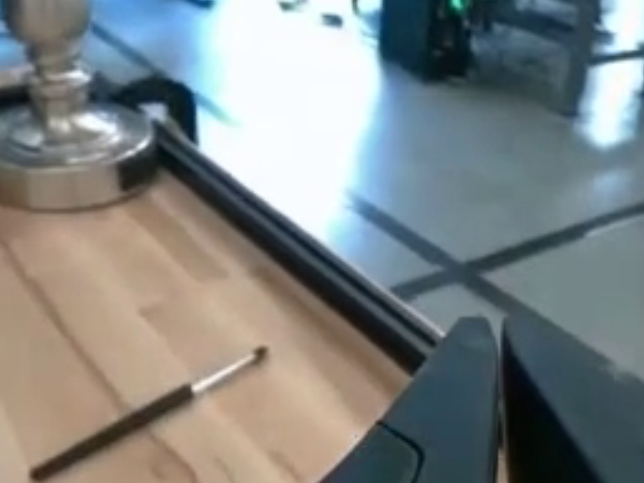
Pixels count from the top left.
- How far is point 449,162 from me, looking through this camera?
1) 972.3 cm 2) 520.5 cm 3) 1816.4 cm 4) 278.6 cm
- 4
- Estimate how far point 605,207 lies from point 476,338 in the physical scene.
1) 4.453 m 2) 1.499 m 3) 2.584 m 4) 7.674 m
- 3
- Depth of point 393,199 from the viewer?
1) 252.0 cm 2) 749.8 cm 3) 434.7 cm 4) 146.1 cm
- 1
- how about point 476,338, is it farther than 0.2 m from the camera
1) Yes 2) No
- 2
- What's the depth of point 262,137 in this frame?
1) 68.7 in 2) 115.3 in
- 2
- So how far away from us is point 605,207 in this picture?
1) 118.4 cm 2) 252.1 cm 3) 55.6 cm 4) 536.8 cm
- 2
